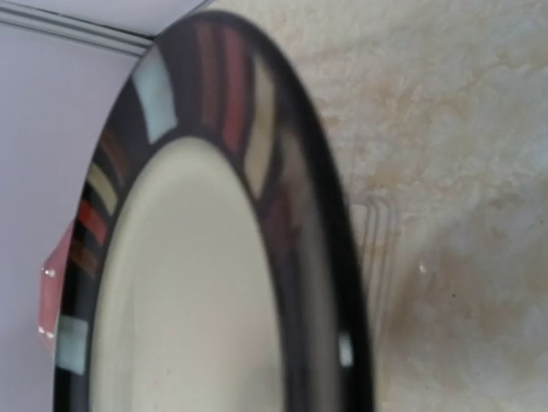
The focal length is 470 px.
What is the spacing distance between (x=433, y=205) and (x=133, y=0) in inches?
23.00

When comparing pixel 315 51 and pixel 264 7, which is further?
pixel 264 7

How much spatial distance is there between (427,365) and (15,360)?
2.078 feet

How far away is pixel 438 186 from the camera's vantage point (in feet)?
0.993

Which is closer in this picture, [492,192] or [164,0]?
[492,192]

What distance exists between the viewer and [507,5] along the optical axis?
269 millimetres

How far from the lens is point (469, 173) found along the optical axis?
285 mm

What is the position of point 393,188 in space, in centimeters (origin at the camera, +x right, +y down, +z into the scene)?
(8.6, -1.3, 33.3)

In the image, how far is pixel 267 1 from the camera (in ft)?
1.634

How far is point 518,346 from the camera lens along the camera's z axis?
245 millimetres

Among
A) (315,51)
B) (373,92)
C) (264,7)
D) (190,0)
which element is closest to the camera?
(373,92)

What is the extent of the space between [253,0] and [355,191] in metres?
0.291

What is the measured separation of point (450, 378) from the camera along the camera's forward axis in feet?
0.909

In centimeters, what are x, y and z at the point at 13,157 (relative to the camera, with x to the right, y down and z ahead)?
(-40.7, -7.6, 67.5)

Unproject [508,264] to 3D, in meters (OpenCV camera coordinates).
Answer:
(0.137, 0.034, 0.256)

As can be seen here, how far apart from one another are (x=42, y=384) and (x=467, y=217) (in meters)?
0.687

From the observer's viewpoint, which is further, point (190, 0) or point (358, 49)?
point (190, 0)

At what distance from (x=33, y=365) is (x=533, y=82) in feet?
2.465

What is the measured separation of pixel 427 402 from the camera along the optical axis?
288 millimetres

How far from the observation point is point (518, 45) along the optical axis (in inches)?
10.32

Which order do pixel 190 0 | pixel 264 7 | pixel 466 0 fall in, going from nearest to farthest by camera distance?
pixel 466 0 → pixel 264 7 → pixel 190 0

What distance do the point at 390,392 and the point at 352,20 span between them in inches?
11.80

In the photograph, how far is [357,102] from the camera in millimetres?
371
